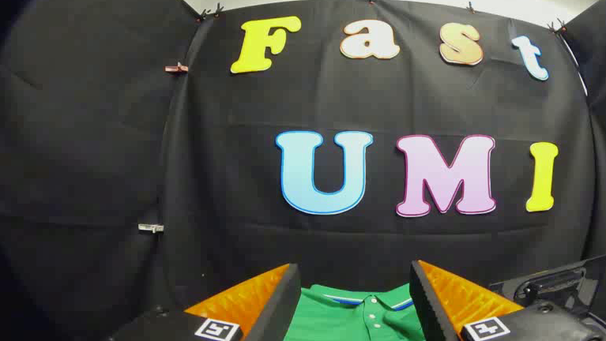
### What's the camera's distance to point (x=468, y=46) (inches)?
30.0

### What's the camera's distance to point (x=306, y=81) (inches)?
34.4

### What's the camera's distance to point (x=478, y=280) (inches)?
27.7

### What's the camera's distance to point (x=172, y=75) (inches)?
36.4

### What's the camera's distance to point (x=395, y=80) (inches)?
32.1

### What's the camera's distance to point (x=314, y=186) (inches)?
33.2

